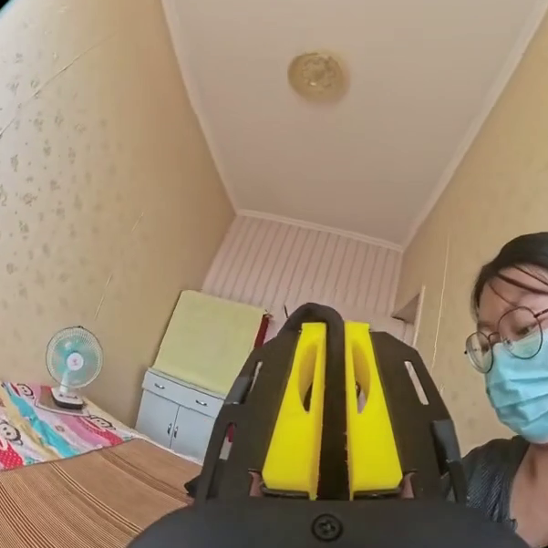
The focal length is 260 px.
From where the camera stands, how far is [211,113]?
7.493 feet

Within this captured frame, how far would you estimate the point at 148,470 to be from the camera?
3.091 feet

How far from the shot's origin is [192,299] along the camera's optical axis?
9.183 ft

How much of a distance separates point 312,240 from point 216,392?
2.117 metres

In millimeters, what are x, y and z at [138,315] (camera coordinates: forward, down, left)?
(2293, 326, 1297)

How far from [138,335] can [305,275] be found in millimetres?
1926

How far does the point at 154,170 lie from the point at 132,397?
6.835 ft

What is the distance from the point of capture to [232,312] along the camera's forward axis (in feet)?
8.722

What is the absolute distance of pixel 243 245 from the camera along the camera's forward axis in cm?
340.0

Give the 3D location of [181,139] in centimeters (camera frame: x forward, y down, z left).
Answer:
(228.3, -127.2, 91.3)

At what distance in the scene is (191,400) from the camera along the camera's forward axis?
2.153 metres

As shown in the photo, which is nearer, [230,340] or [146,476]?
[146,476]

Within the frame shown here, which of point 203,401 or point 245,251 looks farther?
point 245,251

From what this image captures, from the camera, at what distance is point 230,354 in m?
2.446

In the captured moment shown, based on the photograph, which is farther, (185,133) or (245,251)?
(245,251)

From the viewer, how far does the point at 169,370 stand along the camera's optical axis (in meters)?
2.445

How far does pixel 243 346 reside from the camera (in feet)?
8.092

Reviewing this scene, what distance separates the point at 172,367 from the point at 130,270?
3.417 ft

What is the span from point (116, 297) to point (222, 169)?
5.909ft

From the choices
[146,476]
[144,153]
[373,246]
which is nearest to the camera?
[146,476]

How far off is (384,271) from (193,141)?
2.566 meters

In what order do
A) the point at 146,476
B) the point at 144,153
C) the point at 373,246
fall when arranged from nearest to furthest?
the point at 146,476 → the point at 144,153 → the point at 373,246

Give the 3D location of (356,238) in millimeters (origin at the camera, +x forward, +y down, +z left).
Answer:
(3215, -484, -1048)
